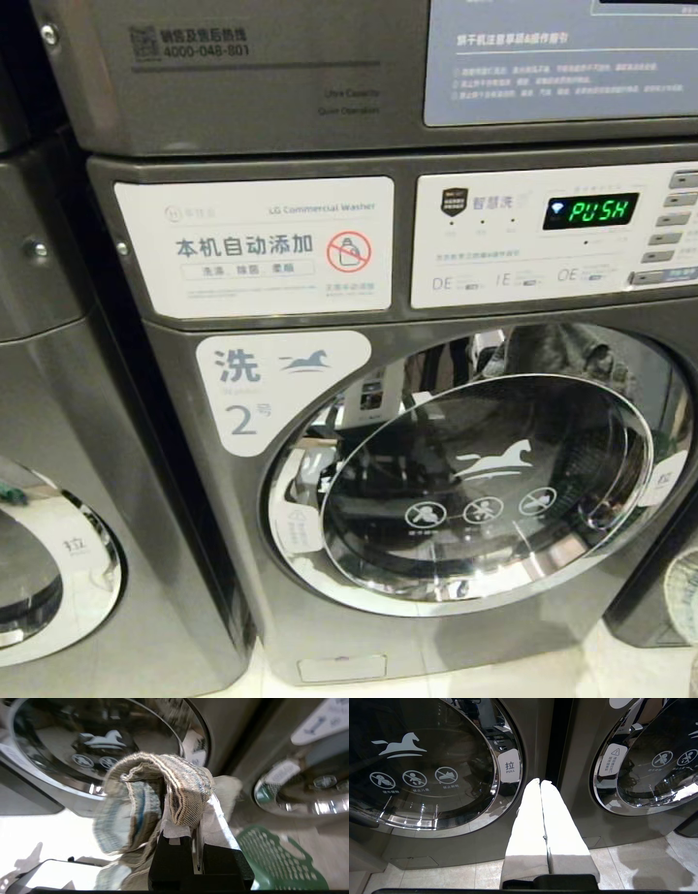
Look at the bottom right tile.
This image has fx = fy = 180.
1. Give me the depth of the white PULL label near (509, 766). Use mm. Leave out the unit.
442
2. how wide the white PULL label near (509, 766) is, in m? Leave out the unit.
0.050
